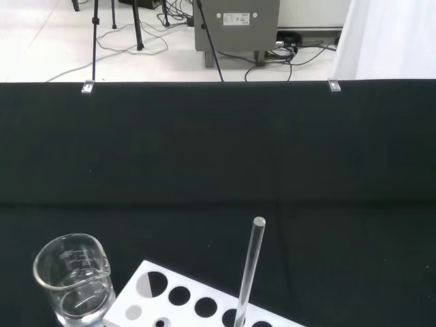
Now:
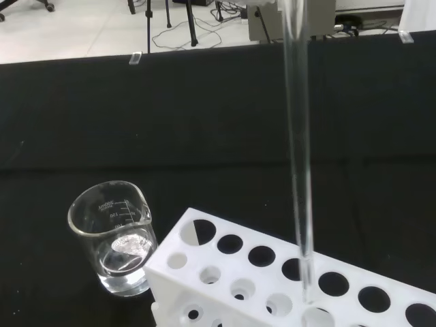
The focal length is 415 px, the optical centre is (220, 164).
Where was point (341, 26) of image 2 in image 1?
[282, 43]
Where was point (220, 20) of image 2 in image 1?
[166, 25]
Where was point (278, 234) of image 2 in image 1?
[219, 273]
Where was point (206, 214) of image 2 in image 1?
[159, 267]
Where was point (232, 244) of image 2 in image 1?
[181, 294]
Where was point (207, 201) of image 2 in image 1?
[157, 241]
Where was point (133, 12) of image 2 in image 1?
[76, 9]
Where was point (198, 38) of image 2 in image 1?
[144, 42]
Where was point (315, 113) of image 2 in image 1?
[254, 156]
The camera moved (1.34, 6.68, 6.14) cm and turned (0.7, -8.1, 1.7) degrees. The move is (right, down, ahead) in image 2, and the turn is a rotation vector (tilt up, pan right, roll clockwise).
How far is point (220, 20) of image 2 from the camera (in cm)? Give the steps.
In image 1: (166, 25)
Lens distortion: small
Corrected for the turn = (166, 25) rotated by (-0.7, 8.1, -1.7) degrees = (221, 33)
Disparity in y = 33 - 20 = 13 px
Pixels from centre = 33 - 164 = -131 px
Depth = (focal length · move down - pixels from centre · move ahead) / disparity = (415 · 6.68 - (-131) · 6.14) / 13 = (2772.2 - (-804.34)) / 13 = 3576.54 / 13 = 275.1 cm
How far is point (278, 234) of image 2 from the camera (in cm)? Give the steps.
In image 1: (219, 273)
Lens distortion: small
Corrected for the turn = (219, 273) rotated by (-0.7, 8.1, -1.7) degrees = (282, 279)
Disparity in y = 279 - 234 = 45 px
Pixels from centre = 279 - 164 = 115 px
Depth = (focal length · move down - pixels from centre · move ahead) / disparity = (415 · 6.68 - 115 · 6.14) / 45 = (2772.2 - 706.1) / 45 = 2066.1 / 45 = 45.9 cm
